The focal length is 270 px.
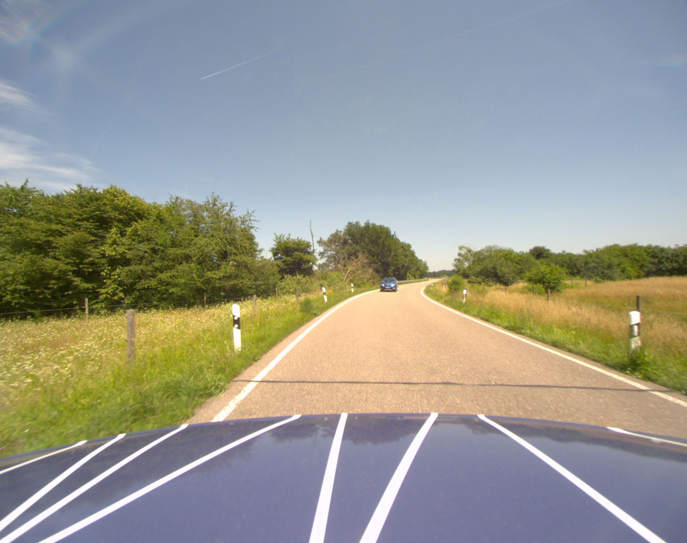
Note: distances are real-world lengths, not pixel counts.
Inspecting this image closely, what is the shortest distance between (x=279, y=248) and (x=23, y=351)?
2647 cm

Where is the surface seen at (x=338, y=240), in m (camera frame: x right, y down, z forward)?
(-0.93, -5.80, 50.86)

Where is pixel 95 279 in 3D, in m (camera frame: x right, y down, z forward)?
(-18.03, 0.63, 19.44)

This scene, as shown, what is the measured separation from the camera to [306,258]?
97.9ft

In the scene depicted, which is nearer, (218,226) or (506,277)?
(218,226)

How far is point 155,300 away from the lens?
21.0 metres

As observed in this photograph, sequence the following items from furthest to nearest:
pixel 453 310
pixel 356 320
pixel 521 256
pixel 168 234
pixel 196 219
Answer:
pixel 521 256 → pixel 196 219 → pixel 168 234 → pixel 453 310 → pixel 356 320

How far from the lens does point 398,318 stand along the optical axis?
32.2ft

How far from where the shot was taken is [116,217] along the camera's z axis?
19704mm

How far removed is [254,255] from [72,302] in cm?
1328

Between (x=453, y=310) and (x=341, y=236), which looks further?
(x=341, y=236)

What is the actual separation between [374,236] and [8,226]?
4200 cm

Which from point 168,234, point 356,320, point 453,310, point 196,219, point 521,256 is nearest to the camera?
point 356,320

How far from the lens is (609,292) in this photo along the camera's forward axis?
67.5ft

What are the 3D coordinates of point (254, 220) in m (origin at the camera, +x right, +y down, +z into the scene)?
(-8.48, -4.85, 25.79)

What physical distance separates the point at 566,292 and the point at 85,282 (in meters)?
38.2

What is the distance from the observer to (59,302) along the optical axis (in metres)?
17.6

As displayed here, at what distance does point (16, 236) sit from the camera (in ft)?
56.5

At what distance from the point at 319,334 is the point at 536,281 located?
29.6 m

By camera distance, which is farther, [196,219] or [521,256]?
[521,256]

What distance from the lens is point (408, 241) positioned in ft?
233

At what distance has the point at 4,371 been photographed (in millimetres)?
6017

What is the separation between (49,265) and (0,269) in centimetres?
295
